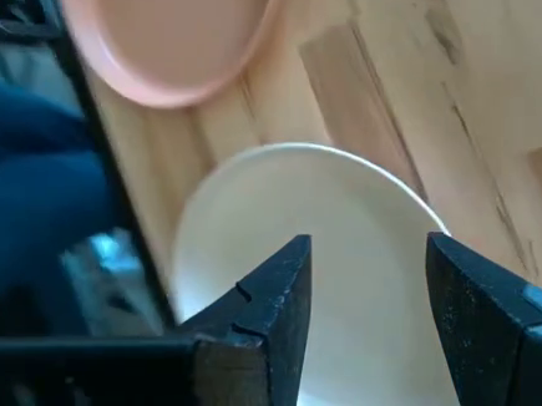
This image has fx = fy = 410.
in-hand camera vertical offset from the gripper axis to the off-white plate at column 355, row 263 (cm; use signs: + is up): -8
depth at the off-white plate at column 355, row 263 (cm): 25
